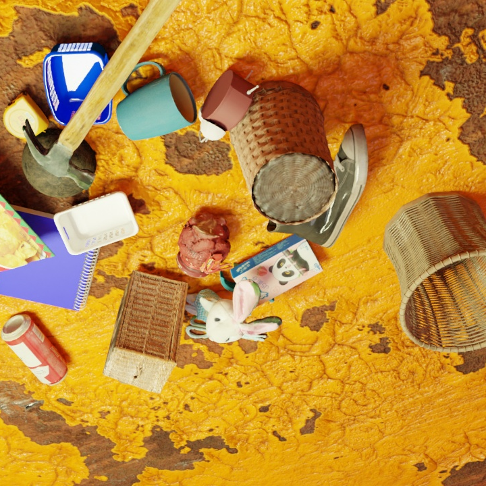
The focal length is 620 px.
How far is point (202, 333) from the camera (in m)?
1.27
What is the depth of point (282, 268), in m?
1.14
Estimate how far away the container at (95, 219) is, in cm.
106.6
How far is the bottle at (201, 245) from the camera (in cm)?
109.8
